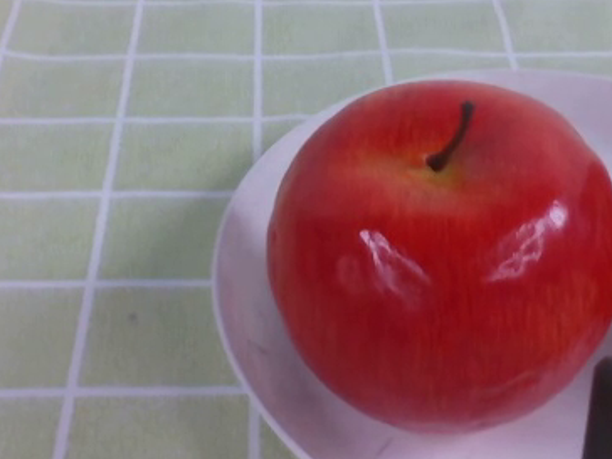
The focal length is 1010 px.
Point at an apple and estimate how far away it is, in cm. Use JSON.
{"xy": [446, 239], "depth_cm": 20.7}
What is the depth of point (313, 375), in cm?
24.0
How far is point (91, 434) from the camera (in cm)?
25.8
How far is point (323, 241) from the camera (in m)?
0.215
